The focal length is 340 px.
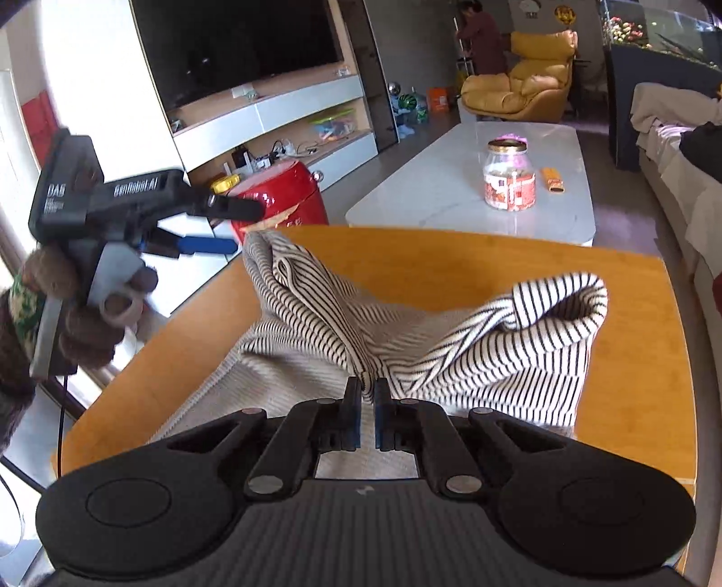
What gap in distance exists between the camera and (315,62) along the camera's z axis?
2.032 meters

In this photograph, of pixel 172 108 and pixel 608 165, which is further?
pixel 608 165

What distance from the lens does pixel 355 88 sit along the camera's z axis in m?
2.352

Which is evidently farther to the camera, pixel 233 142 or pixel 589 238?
pixel 233 142

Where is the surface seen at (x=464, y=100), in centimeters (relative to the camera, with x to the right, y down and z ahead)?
(74.0, -154.3, 211.1)

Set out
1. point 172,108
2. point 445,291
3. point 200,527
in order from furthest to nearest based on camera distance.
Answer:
point 172,108 > point 445,291 > point 200,527

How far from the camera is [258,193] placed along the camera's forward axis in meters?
0.774

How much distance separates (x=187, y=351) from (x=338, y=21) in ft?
9.512

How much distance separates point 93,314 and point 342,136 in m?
2.733

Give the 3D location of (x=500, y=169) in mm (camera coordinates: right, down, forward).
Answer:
(286, -290, 634)

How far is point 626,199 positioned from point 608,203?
6.05 inches

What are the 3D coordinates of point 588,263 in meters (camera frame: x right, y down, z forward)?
(0.245, -0.047, 0.309)

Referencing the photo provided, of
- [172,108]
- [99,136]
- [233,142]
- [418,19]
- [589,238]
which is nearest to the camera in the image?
[589,238]

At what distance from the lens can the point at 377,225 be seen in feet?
2.476

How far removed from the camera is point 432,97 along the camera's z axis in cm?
395.7

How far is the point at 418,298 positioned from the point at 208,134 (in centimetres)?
172.0

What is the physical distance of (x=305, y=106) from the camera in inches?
78.55

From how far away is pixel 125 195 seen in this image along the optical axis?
12.6cm

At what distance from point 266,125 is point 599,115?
3.728 meters

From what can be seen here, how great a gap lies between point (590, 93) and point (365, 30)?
123.53 inches

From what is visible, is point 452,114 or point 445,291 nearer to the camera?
point 445,291

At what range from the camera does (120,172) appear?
3.839 feet

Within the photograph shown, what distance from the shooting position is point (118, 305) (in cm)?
19.0
